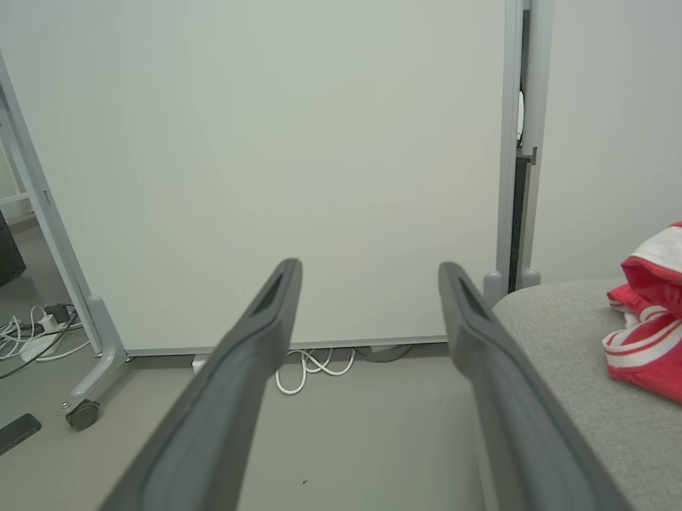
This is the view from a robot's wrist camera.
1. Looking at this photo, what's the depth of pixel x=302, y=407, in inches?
around 31.3 in
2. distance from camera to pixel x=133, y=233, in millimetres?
around 822 mm
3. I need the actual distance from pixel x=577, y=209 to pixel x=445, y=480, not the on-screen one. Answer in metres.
around 0.579 m
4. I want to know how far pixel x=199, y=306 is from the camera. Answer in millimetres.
around 878 mm
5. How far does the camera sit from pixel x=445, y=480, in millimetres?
around 589 mm
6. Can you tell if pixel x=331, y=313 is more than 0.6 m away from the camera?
yes
